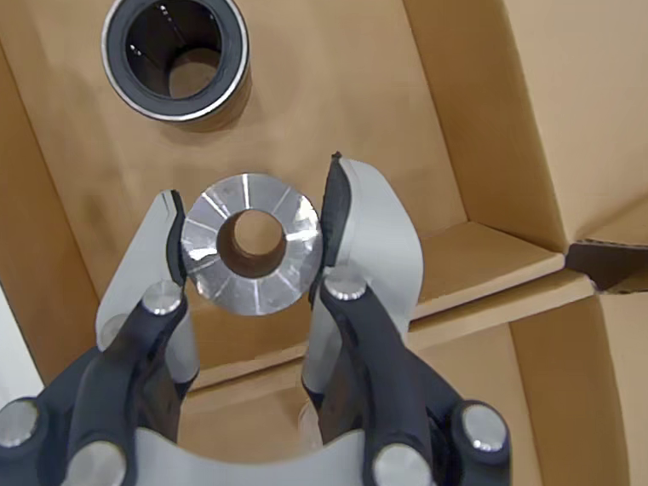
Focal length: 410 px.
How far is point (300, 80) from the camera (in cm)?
20.6
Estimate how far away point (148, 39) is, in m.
0.158
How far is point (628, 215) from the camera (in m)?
0.156
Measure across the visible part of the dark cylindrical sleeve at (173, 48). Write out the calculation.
Actual span ≈ 5.1 cm
Endpoints: (100, 48), (249, 48)
Span in pixels = 249 − 100 = 149 px
